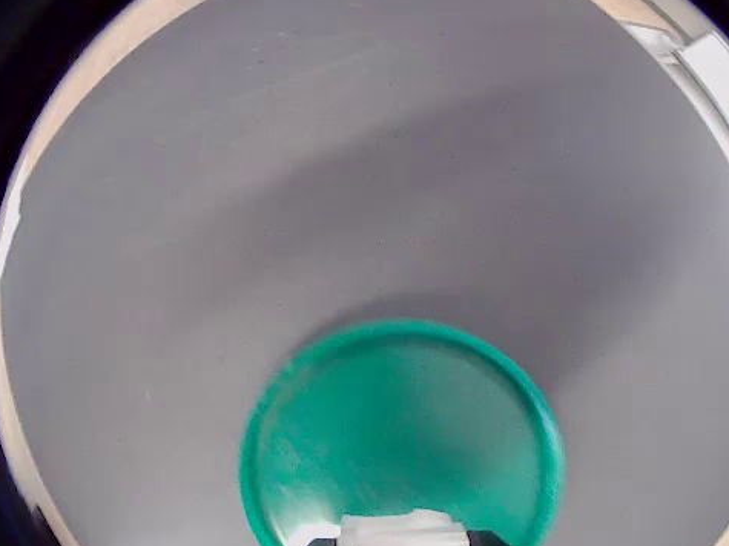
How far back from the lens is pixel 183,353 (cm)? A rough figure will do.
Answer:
11 cm.
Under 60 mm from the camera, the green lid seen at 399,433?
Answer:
No.
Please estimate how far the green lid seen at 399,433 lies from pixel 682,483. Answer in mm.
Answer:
113 mm.
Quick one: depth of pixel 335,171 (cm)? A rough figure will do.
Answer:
12 cm.
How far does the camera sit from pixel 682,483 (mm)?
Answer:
99 mm.
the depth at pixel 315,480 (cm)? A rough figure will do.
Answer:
10 cm.
